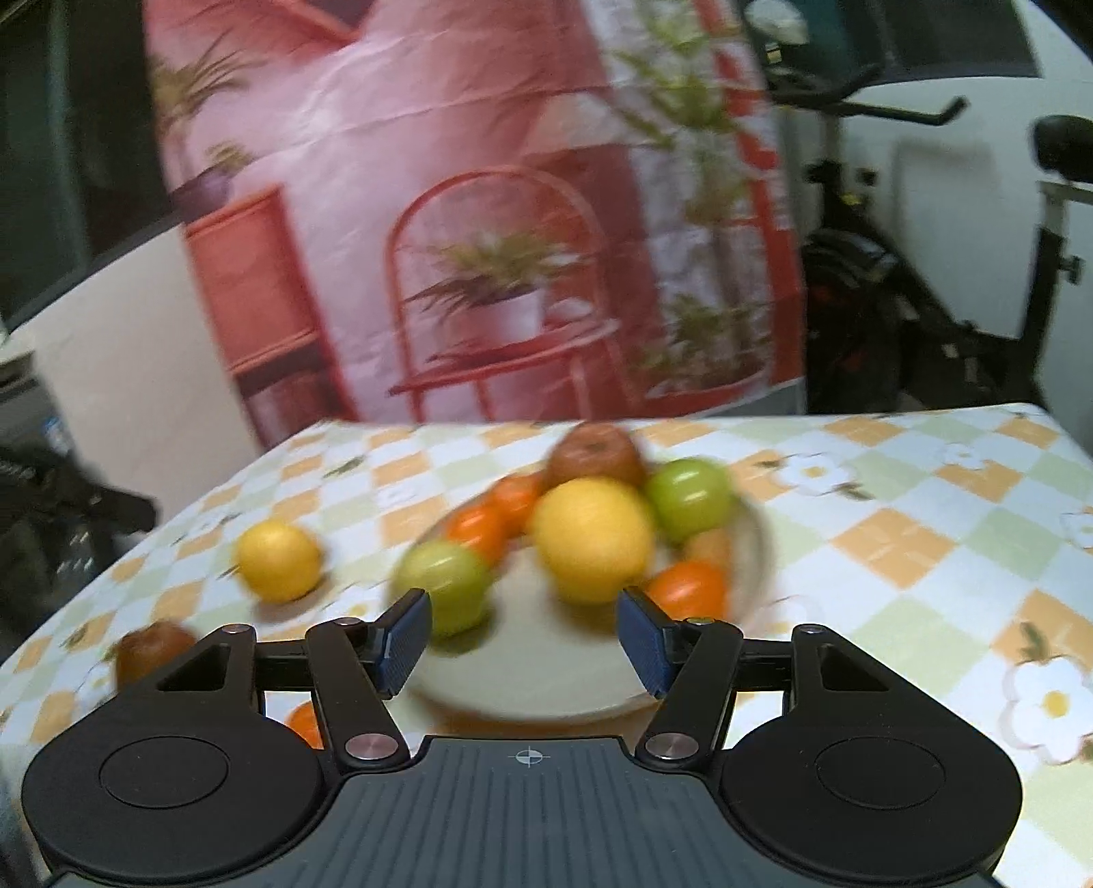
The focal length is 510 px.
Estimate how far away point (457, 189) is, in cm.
78.8
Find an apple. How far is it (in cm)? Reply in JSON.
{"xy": [445, 568], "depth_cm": 23.1}
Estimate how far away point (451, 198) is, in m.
0.792
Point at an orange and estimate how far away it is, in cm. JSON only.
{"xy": [684, 590], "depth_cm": 19.0}
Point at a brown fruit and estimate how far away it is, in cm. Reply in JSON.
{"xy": [593, 448], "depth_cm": 27.0}
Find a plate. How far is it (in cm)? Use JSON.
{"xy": [544, 658], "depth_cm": 21.8}
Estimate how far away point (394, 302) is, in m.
0.841
